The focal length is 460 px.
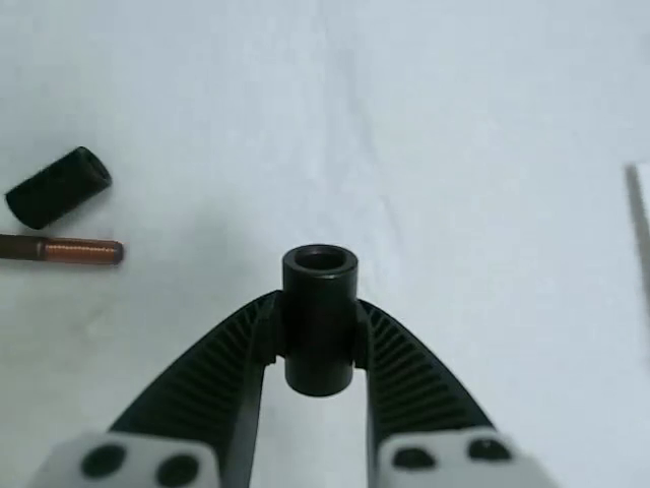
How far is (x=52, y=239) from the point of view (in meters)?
0.177

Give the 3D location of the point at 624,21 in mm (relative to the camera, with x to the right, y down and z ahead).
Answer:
(115, -88, 181)

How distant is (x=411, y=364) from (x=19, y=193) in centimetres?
15.6

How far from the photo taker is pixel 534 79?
0.182 m

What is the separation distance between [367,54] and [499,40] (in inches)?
2.06

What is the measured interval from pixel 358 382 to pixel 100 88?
0.156 metres

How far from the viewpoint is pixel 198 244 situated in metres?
0.184

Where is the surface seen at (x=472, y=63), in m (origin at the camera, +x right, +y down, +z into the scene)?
(0.055, -0.072, 0.182)

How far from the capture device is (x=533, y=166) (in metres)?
0.183

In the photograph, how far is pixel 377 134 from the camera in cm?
18.4

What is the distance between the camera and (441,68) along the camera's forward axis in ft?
0.599

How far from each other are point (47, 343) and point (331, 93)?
15.2 cm

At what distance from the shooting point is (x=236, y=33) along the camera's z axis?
0.183m

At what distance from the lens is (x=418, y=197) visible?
0.184 meters

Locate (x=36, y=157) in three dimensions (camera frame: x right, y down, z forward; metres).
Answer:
(-0.120, -0.035, 0.185)

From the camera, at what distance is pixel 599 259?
183mm

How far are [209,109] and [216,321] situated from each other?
8.5 centimetres

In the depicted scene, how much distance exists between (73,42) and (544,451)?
249 mm
